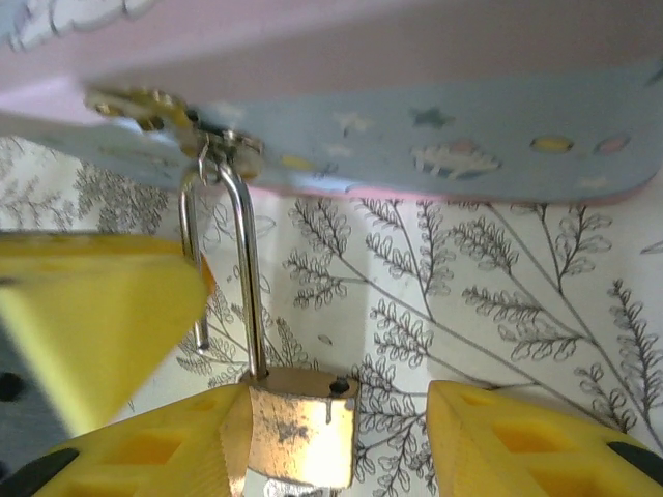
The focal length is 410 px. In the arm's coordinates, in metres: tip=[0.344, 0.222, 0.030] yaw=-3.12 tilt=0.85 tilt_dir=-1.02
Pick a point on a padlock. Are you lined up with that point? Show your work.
Padlock: pixel (305, 409)
Going straight down, the gripper lands at: (351, 400)
Offset right in the picture ~ -0.011 m
Offset up in the picture ~ -0.003 m
Picture right, in the arm's axes = (cos(yaw), sin(yaw)) = (cos(-3.12), sin(-3.12)) = (-1.000, -0.022)
Picture up, in the arm's axes = (-sin(yaw), cos(yaw)) = (0.022, -1.000)
Move = offset right * picture right + offset up * picture up = -0.011 * (-1.000, -0.022) + (-0.003) * (0.022, -1.000) = (0.011, 0.003) m
Target = tip + move = (0.344, 0.222) + (0.011, 0.003) = (0.355, 0.225) m
Distance to move = sqrt(0.011**2 + 0.003**2) = 0.011 m
Lined up (within 0.02 m)? 0.011 < 0.02, so yes
